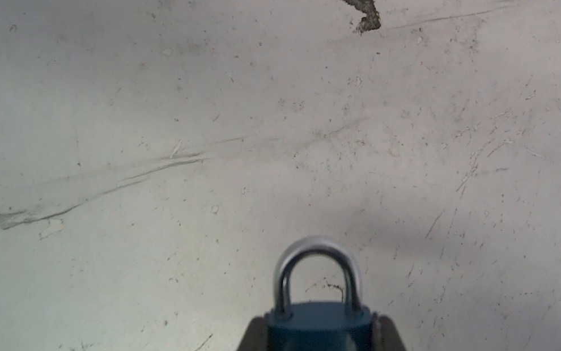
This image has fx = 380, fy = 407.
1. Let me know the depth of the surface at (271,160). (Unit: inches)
Maybe 8.9 in.
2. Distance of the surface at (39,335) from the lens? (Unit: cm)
The camera is 20.8 cm from the surface at (39,335).
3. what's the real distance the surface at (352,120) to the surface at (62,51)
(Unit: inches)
roughly 6.3 in
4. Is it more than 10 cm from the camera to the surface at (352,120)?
Yep
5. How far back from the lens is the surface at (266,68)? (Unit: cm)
About 22.0 cm from the camera.
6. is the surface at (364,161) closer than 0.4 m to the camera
Yep
